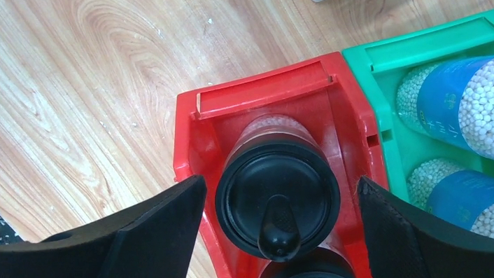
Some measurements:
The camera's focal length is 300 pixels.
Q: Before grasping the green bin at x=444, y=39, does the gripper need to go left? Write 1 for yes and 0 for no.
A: 0
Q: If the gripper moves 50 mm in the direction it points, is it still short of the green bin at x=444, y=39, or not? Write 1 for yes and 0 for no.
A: 1
